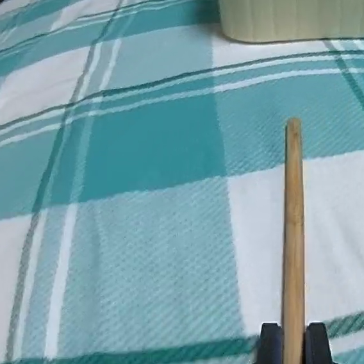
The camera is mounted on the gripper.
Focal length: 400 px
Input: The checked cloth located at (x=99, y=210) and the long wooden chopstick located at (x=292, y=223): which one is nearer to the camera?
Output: long wooden chopstick
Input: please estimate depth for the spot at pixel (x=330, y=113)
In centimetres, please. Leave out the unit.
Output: 18.9
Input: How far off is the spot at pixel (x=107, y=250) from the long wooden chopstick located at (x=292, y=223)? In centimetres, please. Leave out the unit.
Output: 7.6
